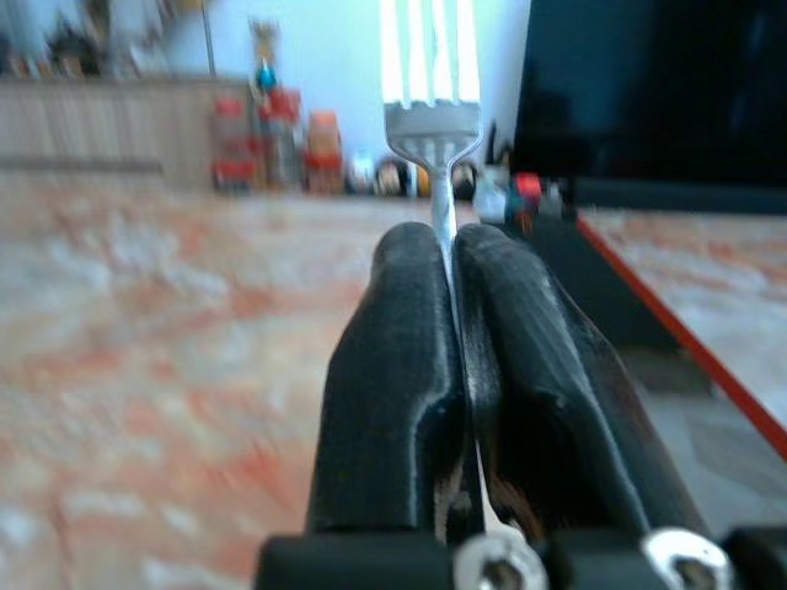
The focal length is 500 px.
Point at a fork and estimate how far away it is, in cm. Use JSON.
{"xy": [433, 128], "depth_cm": 11.5}
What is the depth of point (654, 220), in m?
0.964
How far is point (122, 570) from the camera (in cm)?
21.9
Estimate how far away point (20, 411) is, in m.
0.321
